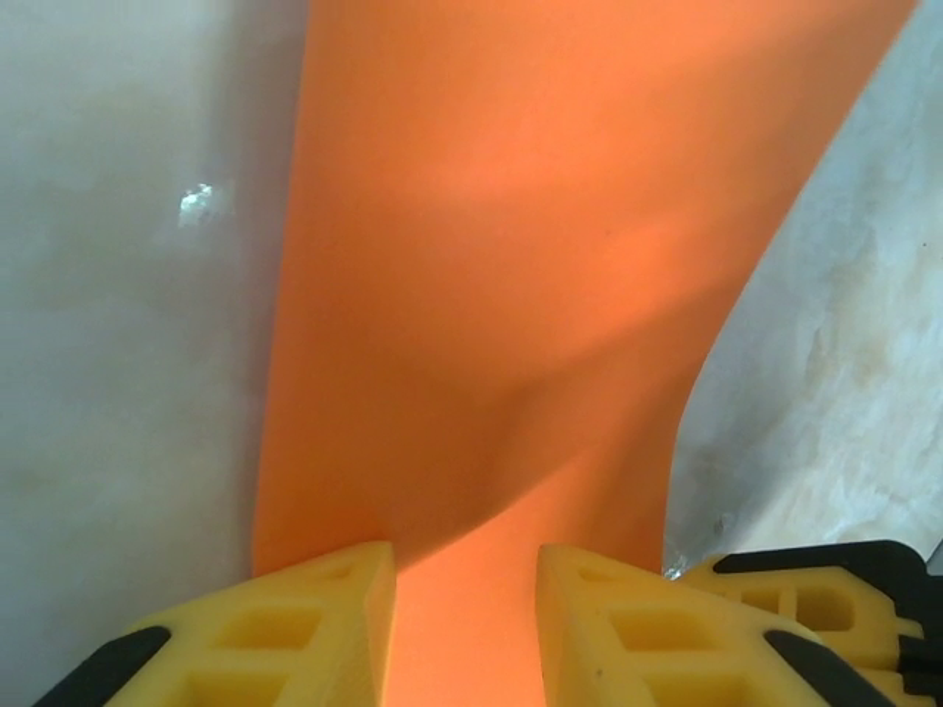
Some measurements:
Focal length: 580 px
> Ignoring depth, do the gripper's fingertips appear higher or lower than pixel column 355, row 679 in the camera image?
Higher.
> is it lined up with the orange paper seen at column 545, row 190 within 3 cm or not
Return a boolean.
False
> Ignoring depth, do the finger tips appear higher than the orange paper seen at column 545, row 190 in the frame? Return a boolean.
False.
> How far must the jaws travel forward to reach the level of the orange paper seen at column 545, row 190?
Approximately 2.9 cm.
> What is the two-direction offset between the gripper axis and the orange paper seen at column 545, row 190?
Right: 1.3 cm, up: 5.5 cm.
